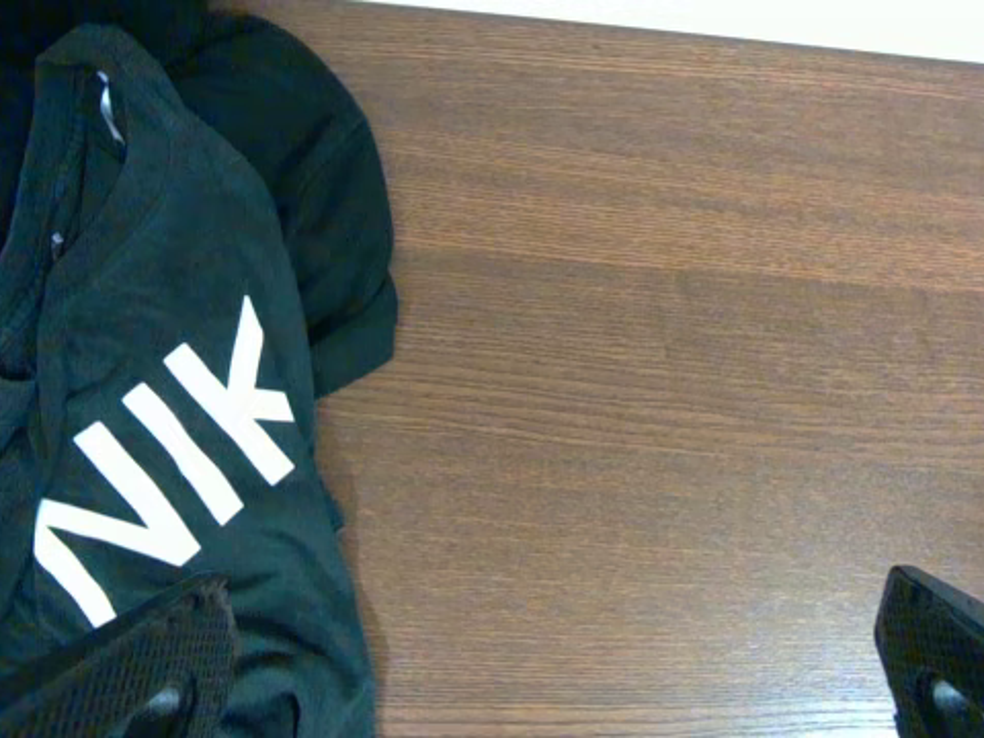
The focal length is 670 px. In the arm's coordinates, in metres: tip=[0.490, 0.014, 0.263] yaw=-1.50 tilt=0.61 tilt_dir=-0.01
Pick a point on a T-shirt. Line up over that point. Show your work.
T-shirt: pixel (111, 421)
Going straight down, the gripper lands at: (531, 508)
Gap right in the picture ≈ -0.213 m
Gap up in the picture ≈ 0.043 m
Picture right, in the arm's axes = (cos(yaw), sin(yaw)) = (cos(-1.50), sin(-1.50)) = (0.071, -0.997)
Picture up, in the arm's axes = (-sin(yaw), cos(yaw)) = (0.997, 0.071)
Move = gap right × picture right + gap up × picture up = -0.213 × (0.071, -0.997) + 0.043 × (0.997, 0.071) = (0.028, 0.215) m
Goal = tip + move = (0.490, 0.014) + (0.028, 0.215) = (0.518, 0.229) m
Length of the move = √(0.028² + 0.215²) = 0.217 m
Lined up already (within 0.02 m)? 0.217 ≥ 0.02, so no
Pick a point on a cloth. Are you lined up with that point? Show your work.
Cloth: pixel (261, 91)
Going straight down, the gripper lands at: (531, 508)
Gap right in the picture ≈ -0.157 m
Gap up in the picture ≈ 0.233 m
Picture right, in the arm's axes = (cos(yaw), sin(yaw)) = (cos(-1.50), sin(-1.50)) = (0.071, -0.997)
Picture up, in the arm's axes = (-sin(yaw), cos(yaw)) = (0.997, 0.071)
Move = gap right × picture right + gap up × picture up = -0.157 × (0.071, -0.997) + 0.233 × (0.997, 0.071) = (0.221, 0.173) m
Goal = tip + move = (0.490, 0.014) + (0.221, 0.173) = (0.711, 0.187) m
Length of the move = √(0.221² + 0.173²) = 0.281 m
Lined up (within 0.02 m)? 0.281 ≥ 0.02, so no
